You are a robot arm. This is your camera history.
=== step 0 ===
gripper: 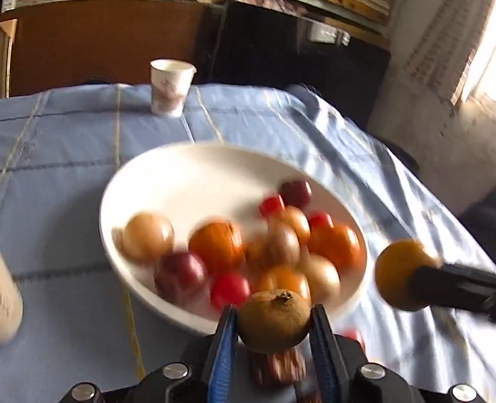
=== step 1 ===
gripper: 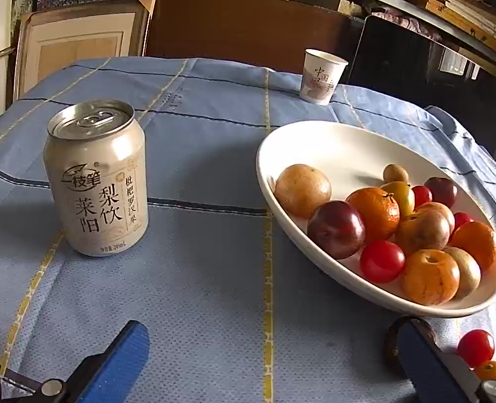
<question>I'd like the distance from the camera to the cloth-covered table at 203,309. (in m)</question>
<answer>0.177 m</answer>
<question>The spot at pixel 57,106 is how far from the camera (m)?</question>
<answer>0.350 m</answer>
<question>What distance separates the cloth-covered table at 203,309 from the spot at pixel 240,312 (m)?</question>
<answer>0.023 m</answer>
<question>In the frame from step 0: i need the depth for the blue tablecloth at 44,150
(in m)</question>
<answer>0.344 m</answer>
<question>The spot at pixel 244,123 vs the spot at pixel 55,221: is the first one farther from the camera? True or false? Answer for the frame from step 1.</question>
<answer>True</answer>
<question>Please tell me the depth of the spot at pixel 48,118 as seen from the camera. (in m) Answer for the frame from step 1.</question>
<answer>0.322 m</answer>
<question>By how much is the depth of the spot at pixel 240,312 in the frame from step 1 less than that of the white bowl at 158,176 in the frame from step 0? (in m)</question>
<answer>0.140 m</answer>
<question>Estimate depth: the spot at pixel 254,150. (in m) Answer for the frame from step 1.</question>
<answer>0.331 m</answer>
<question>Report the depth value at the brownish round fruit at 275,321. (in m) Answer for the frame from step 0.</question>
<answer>0.108 m</answer>
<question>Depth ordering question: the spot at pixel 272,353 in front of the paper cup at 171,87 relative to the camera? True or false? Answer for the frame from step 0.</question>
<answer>True</answer>
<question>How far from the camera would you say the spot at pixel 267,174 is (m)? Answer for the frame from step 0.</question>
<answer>0.381 m</answer>
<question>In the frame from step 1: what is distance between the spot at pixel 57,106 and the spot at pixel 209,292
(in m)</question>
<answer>0.349 m</answer>
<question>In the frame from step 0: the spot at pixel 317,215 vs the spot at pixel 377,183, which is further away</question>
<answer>The spot at pixel 377,183</answer>
